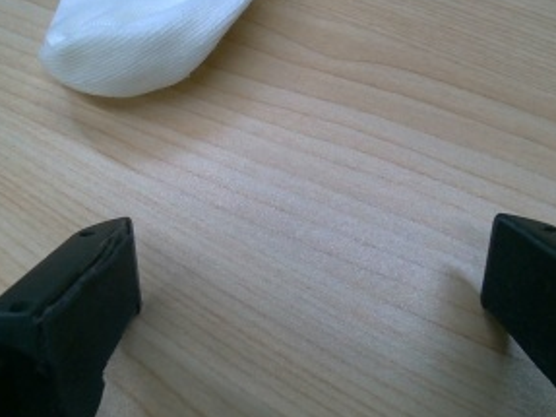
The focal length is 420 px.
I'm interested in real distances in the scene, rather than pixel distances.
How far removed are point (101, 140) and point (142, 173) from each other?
18 mm

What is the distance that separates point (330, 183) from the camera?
0.12 meters

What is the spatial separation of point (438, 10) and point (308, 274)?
0.11 metres

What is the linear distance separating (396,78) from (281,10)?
50mm

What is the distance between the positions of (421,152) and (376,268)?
39mm

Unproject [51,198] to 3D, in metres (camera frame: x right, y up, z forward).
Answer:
(-0.063, 0.003, 0.116)

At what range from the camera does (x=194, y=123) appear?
128mm

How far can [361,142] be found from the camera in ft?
0.41

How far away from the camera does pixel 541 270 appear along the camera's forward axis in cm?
7.3

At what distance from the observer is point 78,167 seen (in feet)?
0.39

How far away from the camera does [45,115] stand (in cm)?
12.9

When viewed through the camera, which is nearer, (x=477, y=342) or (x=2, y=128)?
(x=477, y=342)

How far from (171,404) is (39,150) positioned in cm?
8.2

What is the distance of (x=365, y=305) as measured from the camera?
0.10 metres

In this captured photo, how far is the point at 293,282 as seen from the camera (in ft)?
0.35

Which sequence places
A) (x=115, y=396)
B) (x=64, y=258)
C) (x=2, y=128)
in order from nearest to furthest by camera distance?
1. (x=64, y=258)
2. (x=115, y=396)
3. (x=2, y=128)

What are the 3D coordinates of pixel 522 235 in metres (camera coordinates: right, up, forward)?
(0.045, -0.005, 0.077)

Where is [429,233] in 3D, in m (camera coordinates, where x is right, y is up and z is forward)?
(0.040, -0.007, 0.111)

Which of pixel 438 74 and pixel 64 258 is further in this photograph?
pixel 438 74

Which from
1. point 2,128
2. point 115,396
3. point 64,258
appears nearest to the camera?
point 64,258

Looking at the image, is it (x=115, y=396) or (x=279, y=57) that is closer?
(x=115, y=396)

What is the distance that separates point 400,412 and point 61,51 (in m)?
0.13

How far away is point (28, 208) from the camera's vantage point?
4.50 inches
